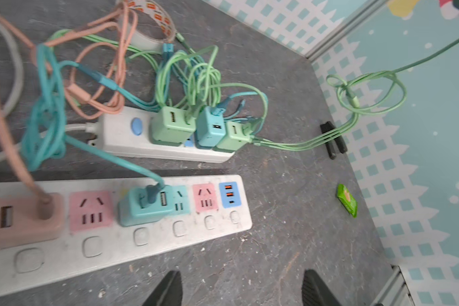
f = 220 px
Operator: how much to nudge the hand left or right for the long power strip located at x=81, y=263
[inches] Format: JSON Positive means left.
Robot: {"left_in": 5.2}
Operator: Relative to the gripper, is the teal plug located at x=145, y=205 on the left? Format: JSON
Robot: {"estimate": true}
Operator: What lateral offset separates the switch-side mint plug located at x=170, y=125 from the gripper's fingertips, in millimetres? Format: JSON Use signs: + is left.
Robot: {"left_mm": 75}
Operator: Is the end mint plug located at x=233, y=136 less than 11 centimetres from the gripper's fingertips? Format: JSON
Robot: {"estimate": false}
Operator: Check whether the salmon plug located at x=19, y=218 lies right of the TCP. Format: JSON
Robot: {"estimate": false}
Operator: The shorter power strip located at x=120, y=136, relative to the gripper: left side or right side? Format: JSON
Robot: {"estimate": "left"}
